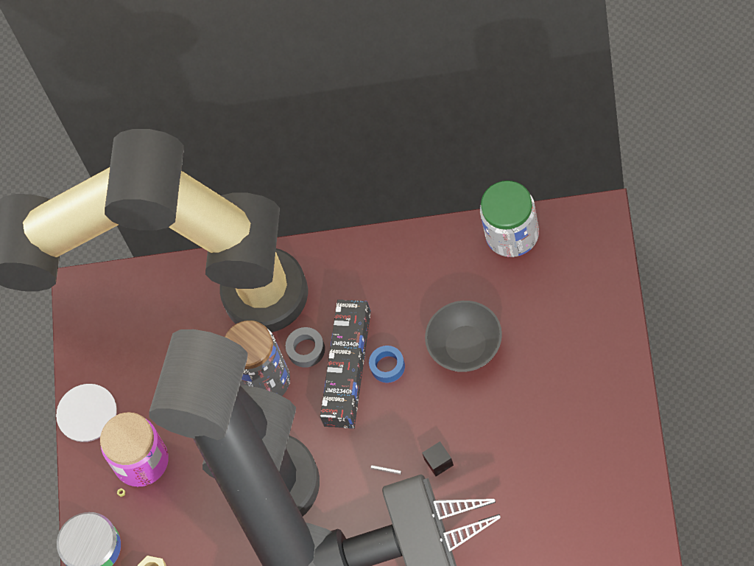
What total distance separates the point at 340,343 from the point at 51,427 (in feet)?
3.716

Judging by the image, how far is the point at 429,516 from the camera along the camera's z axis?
10.649ft

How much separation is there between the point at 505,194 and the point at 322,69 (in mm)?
491

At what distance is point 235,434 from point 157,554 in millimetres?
359

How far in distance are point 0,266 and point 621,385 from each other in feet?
2.866

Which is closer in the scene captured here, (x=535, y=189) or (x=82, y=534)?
(x=82, y=534)

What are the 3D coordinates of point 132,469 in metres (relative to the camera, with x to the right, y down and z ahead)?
(-0.339, 0.257, 3.359)

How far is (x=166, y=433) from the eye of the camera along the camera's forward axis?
3.457 m

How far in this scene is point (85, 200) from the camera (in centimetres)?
321.6

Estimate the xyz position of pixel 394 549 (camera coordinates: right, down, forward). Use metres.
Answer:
(0.023, 0.357, 3.254)

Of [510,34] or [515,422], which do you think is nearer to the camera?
[515,422]

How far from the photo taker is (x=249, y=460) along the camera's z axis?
3.129 metres

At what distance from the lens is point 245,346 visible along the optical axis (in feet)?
10.959

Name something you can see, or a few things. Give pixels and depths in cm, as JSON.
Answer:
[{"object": "jar", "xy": [133, 449], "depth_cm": 334.7}]

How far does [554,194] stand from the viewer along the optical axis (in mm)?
4240

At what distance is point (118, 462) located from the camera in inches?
131.79

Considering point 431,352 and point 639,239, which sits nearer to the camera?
point 431,352

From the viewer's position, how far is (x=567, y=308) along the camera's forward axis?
3452 millimetres
